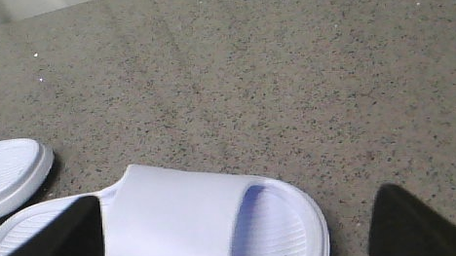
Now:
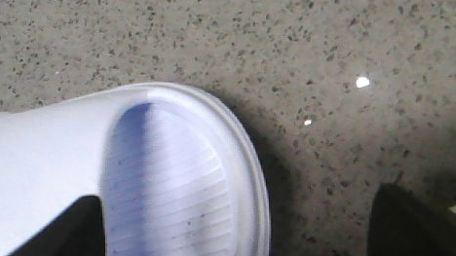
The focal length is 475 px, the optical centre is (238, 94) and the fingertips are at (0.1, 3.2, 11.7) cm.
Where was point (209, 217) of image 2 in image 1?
out of view
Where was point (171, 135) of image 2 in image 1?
[273, 209]
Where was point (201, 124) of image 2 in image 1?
[294, 203]
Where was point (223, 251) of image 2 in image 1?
out of view
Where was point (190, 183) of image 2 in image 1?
[280, 238]
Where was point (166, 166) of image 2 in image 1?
[266, 227]
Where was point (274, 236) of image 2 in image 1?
out of view
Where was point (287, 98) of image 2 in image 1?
[348, 208]
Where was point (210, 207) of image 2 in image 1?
[292, 251]
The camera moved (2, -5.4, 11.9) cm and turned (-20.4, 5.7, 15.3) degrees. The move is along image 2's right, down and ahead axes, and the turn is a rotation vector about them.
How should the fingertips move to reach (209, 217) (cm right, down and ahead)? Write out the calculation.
In image 1: out of view, so can't triangulate
Depth ≈ 15.5 cm
Right of the camera = (x − centre x) × depth ÷ focal length = (209 − 238) × 15.5 ÷ 475 = -0.9 cm
Down from the camera = (y − centre y) × depth ÷ focal length = (217 − 94) × 15.5 ÷ 475 = 4.0 cm
Offset = (right, down, depth) − fingertips = (-0.9, 4.0, 15.5) − (0.1, 3.2, 11.7) = (-1.0, 0.8, 3.8) cm
Is that point where the fingertips would close? no
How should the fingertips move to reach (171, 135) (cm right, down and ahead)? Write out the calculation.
In image 1: (273, 209)
Lens distortion: small
With the camera's turn undone = (273, 209) rotated by (20.4, -5.7, -15.3) degrees = (232, 32)
Parallax in y = 32 − 135 = -103 px
Pixels from centre = 32 − 94 = -62 px
Depth = (focal length × move down − pixels from centre × move ahead) ÷ parallax = (475 × (-5.4) − (-62) × 11.9) ÷ (-103) = (-2565 − (-737.8)) ÷ (-103) = -1827.2 ÷ (-103) = 17.7 cm
Right of the camera = (x − centre x) × depth ÷ focal length = (171 − 238) × 17.7 ÷ 475 = -2.5 cm
Down from the camera = (y − centre y) × depth ÷ focal length = (135 − 94) × 17.7 ÷ 475 = 1.5 cm
Offset = (right, down, depth) − fingertips = (-2.5, 1.5, 17.7) − (0.1, 3.2, 11.7) = (-2.6, -1.7, 6.0) cm
Is that point where the fingertips would close? no
